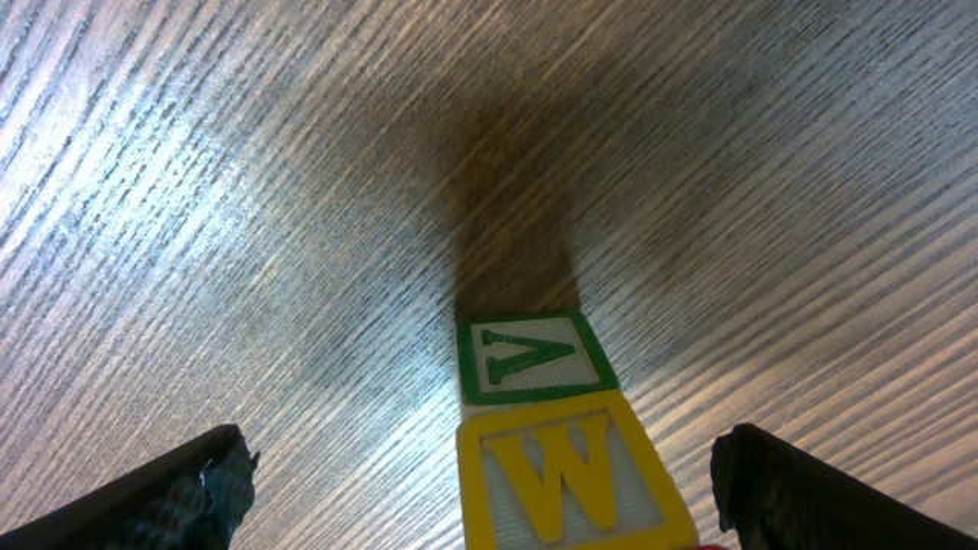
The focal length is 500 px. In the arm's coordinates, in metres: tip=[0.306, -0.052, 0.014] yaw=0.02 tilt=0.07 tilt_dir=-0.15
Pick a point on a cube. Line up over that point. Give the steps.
Cube: pixel (569, 486)
Where the gripper would land: (478, 363)
Error right in the image ≈ 0.011 m
Error up in the image ≈ 0.013 m (measured in the arm's xy plane; from this camera angle, the point appears below the landing spot)
Image right, in the arm's axes = (cos(yaw), sin(yaw)) = (cos(0.02), sin(0.02)) = (1.000, 0.020)
Image up, in the arm's axes = (-sin(yaw), cos(yaw)) = (-0.020, 1.000)
Move = error right × image right + error up × image up = 0.011 × (1.000, 0.020) + 0.013 × (-0.020, 1.000) = (0.011, 0.013) m
New position = tip + move = (0.306, -0.052) + (0.011, 0.013) = (0.317, -0.039) m
Distance to move = √(0.011² + 0.013²) = 0.017 m
Lined up before the move (within 0.02 m)? 0.017 < 0.02, so yes
